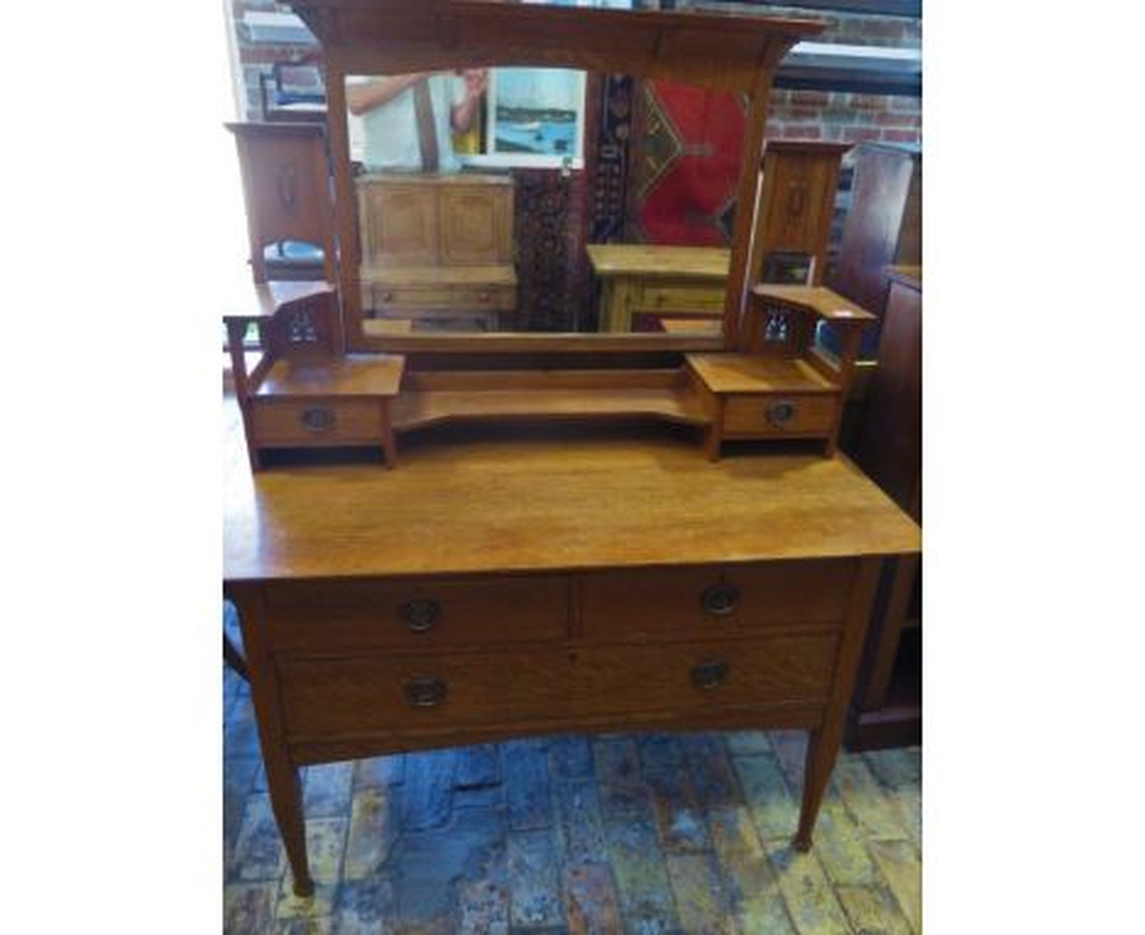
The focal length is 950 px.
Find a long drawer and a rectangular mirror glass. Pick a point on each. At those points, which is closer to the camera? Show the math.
Long drawer: at (549, 686), depth ≈ 166.0 cm
Rectangular mirror glass: at (541, 204), depth ≈ 192.2 cm
Depths: 166.0 < 192.2
Answer: long drawer
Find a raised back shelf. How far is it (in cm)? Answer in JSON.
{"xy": [546, 397], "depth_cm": 187.9}
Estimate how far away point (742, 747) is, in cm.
226.8
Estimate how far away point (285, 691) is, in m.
1.591
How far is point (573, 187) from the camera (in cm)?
194.6
